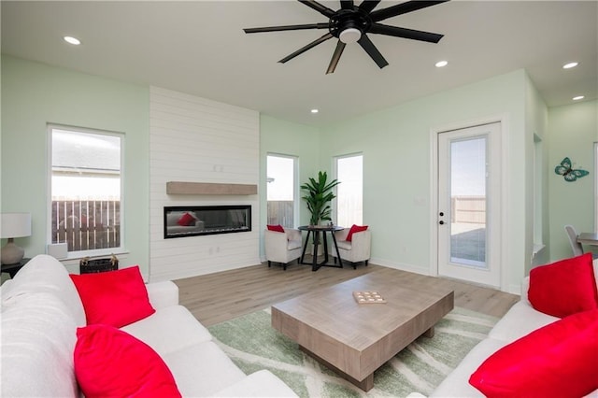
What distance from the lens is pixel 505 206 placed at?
11.8ft

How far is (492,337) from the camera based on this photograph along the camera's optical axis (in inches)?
64.9

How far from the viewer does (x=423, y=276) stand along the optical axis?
14.0 ft

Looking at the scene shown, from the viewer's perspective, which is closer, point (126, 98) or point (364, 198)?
point (126, 98)

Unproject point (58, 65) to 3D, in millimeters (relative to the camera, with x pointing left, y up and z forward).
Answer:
(3041, 1683, 3363)

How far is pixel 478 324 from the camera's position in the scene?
2.60 m

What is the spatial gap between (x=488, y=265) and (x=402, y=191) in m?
1.66

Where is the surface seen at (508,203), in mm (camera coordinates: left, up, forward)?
(-2819, -57, 3576)

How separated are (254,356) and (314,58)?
3154mm

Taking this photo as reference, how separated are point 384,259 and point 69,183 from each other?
16.6 feet

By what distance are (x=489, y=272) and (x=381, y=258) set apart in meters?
1.68

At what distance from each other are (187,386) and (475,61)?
4.18 metres

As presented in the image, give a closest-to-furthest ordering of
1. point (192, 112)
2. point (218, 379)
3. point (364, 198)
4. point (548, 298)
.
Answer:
point (218, 379), point (548, 298), point (192, 112), point (364, 198)

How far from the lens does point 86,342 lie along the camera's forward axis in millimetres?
865

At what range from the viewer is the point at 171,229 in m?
4.24

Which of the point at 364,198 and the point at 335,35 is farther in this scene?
the point at 364,198

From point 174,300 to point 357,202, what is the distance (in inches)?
164

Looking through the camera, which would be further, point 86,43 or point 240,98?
point 240,98

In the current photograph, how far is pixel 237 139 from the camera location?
491cm

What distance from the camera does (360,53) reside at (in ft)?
10.0

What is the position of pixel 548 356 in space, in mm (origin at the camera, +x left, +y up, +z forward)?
(-824, -521, 881)

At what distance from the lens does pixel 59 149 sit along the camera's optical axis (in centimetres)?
353

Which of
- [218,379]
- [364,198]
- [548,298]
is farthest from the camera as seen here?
[364,198]
